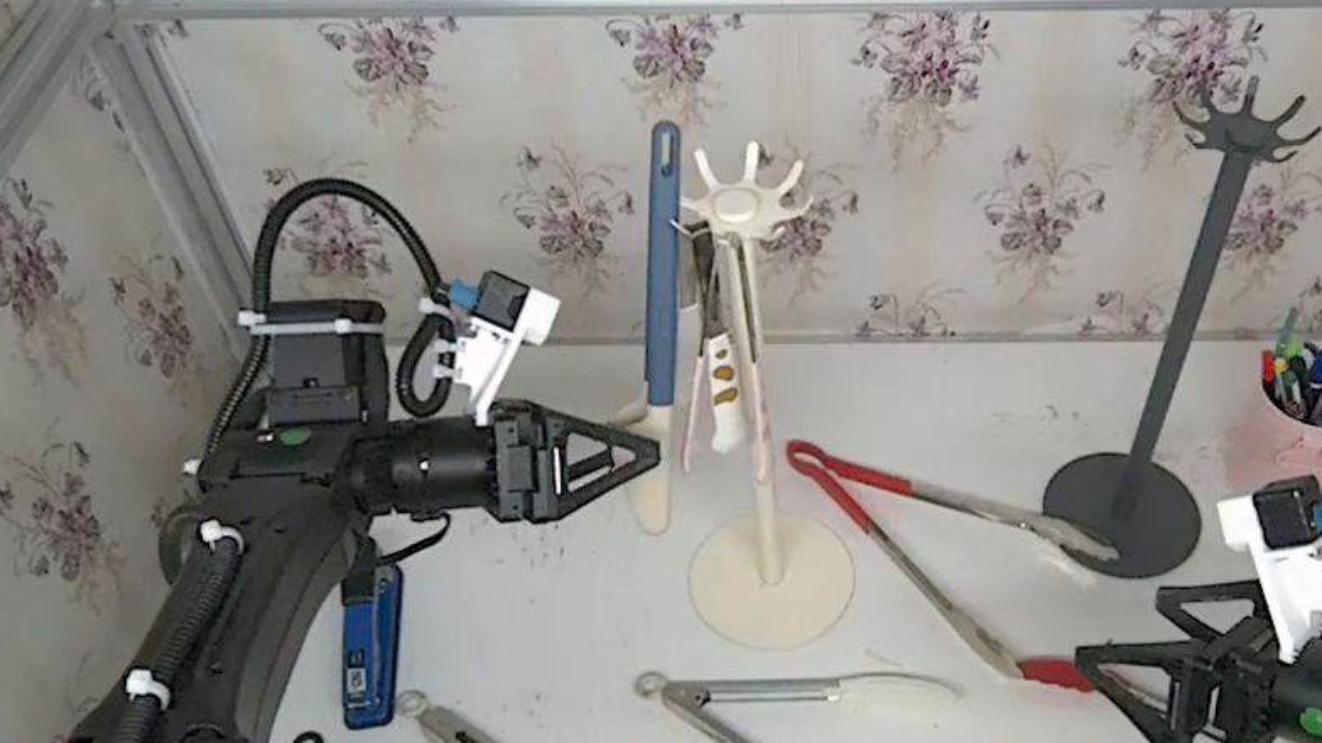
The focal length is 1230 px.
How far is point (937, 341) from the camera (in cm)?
126.2
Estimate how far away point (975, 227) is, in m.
1.183
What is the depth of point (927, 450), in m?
1.171
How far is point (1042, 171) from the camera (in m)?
1.147
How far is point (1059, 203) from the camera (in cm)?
117.2
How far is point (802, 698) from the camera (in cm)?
97.0
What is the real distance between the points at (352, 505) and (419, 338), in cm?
13.0
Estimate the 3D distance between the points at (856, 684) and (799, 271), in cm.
44.6
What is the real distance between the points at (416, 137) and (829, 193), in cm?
37.4
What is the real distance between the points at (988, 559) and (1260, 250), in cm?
43.5
